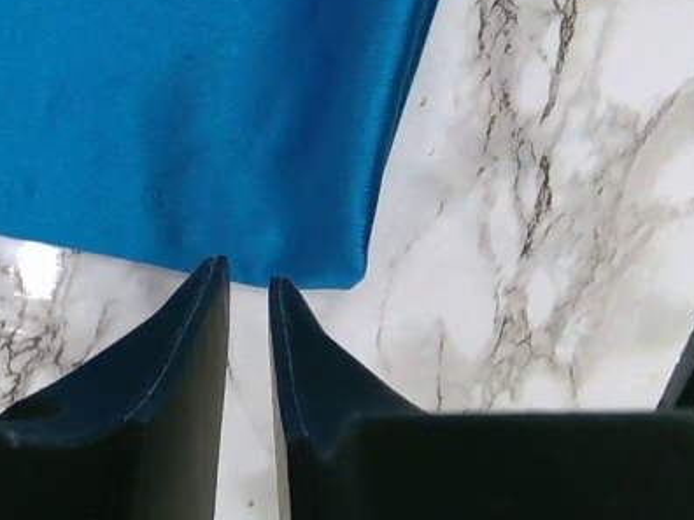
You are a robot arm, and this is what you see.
What's the distance from my viewpoint to the surface at x=358, y=72?
6.6 in.
What's the z-distance of the surface at x=53, y=422 from the camera?
2.7 in.
How far is the surface at x=198, y=137 from me, looking through this camera?
6.6 in.
Which one is farther, camera-wise: the surface at x=130, y=370 or the surface at x=142, y=305?
The surface at x=142, y=305.
camera to the surface at x=53, y=161 distance pls
6.5 in.
Need depth of the surface at x=309, y=238 from the camera.
7.3 in.
How long would a straight line from the surface at x=198, y=137 to the surface at x=53, y=161 be?
1.5 in.
